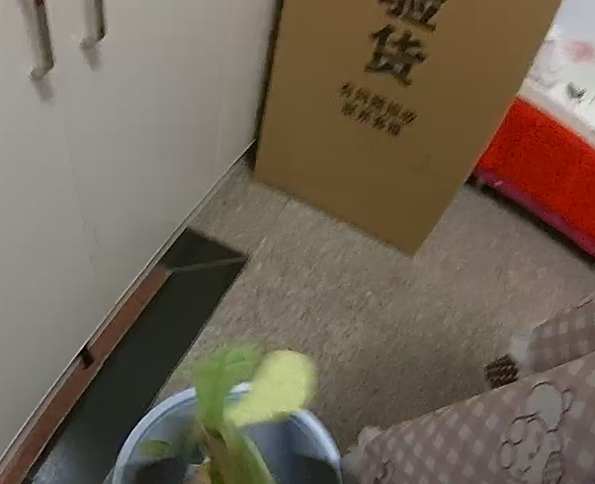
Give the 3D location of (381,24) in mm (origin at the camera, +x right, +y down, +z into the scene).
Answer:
(154, -379, 672)

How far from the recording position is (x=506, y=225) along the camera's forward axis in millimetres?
1184

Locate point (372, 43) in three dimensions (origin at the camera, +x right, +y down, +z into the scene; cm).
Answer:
(14.1, -35.4, 70.5)

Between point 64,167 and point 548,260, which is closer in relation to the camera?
point 64,167

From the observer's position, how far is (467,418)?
32.5 centimetres

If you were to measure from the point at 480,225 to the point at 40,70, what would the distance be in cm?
111.6

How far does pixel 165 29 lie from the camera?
471 millimetres

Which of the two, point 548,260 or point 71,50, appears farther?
point 548,260

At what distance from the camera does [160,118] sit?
56.1 centimetres

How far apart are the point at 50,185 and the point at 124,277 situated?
29.7cm

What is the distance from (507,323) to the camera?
3.136ft

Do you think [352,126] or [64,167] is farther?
[352,126]

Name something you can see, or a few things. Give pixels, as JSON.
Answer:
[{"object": "green vegetable scrap", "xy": [239, 448]}]

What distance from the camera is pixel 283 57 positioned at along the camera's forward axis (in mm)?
789

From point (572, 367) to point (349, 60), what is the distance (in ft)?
2.128

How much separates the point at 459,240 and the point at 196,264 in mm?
673

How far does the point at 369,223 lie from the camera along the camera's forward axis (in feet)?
3.230

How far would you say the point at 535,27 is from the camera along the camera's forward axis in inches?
22.12
